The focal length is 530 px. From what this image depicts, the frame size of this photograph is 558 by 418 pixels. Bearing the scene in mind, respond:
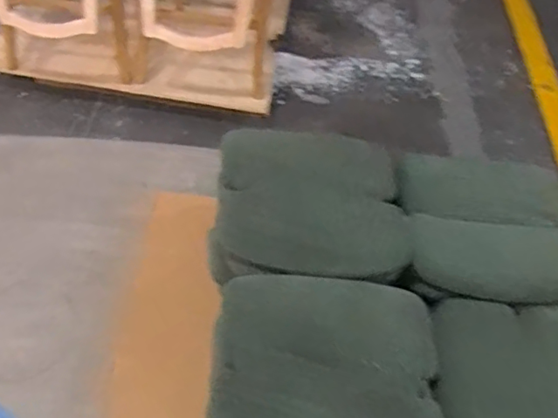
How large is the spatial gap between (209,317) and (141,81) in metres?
1.159

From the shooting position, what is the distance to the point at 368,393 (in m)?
1.060

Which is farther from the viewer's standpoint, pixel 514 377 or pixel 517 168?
pixel 517 168

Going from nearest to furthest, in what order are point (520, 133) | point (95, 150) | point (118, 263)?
point (118, 263)
point (95, 150)
point (520, 133)

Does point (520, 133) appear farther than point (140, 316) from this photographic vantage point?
Yes

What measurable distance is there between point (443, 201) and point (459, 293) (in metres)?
0.277

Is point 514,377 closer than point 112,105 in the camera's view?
Yes

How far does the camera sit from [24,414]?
4.251 feet

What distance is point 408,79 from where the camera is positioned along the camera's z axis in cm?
244.5

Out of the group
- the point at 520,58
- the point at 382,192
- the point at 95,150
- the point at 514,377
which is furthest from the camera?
the point at 520,58

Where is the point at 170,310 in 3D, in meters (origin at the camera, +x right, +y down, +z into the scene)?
(-0.319, 0.296, 1.527)

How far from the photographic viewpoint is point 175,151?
2038 mm

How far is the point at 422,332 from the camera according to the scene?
3.712ft

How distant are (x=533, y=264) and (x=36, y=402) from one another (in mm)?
1314

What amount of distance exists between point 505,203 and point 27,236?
1.447 metres

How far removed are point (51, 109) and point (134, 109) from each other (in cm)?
35.0

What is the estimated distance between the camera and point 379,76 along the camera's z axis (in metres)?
2.464

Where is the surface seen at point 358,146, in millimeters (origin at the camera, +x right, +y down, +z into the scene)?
(179, -146, 1281)

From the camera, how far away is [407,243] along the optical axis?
4.201 feet

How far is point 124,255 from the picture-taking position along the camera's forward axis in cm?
166.0

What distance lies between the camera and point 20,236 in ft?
5.446

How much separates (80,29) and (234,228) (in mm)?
969

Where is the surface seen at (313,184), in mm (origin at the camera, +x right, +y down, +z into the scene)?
(77, -57, 1278)
